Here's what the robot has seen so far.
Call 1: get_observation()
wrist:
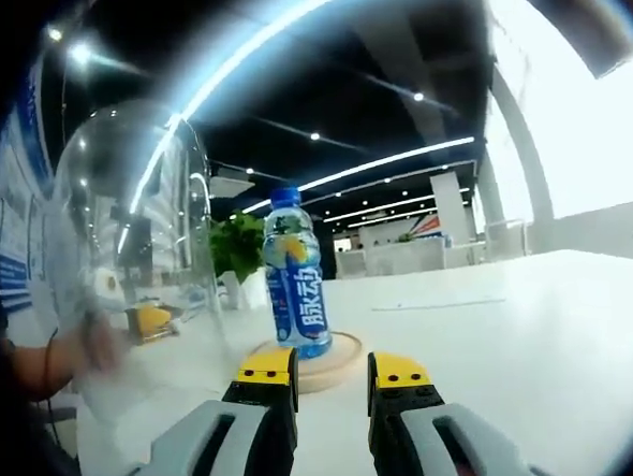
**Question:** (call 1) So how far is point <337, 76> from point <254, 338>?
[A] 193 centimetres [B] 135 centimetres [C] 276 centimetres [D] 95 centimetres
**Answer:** [C]

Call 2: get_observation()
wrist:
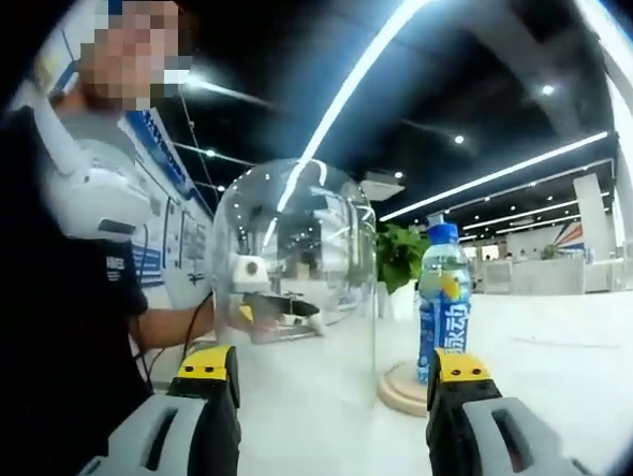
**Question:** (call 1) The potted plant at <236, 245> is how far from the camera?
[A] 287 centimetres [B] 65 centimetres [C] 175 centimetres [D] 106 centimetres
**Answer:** [B]

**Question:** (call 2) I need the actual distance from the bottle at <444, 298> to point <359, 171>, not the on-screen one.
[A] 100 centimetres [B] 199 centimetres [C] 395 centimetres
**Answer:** [C]

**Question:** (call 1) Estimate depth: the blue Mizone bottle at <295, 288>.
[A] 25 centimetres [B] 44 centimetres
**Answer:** [A]

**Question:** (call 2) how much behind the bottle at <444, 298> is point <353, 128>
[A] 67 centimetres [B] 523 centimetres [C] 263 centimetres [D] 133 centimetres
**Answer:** [C]

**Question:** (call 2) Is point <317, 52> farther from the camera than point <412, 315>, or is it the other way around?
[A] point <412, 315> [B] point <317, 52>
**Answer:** [B]

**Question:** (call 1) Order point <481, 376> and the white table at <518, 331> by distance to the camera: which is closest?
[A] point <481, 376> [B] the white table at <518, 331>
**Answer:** [A]

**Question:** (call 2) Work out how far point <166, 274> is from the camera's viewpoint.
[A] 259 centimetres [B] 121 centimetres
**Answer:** [A]

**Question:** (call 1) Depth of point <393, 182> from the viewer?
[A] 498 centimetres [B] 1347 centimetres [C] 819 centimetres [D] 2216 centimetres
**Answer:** [A]

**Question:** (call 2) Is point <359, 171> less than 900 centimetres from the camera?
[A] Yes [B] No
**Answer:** [A]

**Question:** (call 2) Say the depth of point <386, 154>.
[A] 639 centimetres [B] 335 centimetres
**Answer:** [B]

